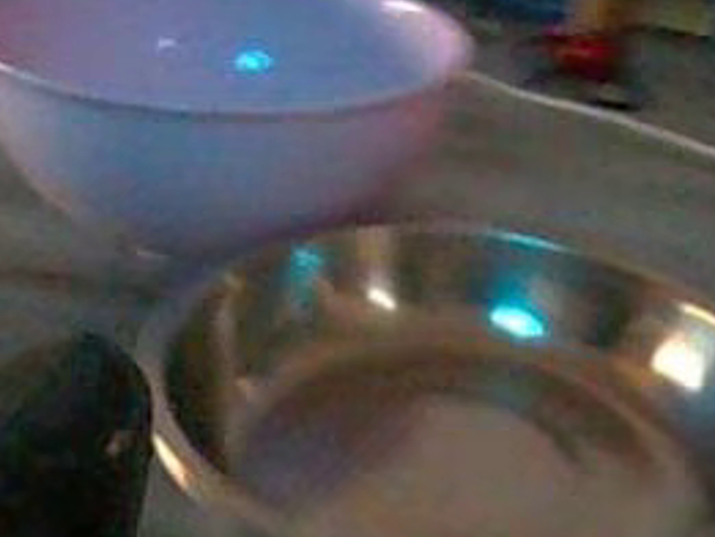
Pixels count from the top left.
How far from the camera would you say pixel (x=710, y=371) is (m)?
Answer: about 0.236 metres
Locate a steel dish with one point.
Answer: (x=478, y=409)
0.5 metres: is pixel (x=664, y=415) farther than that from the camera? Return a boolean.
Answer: false
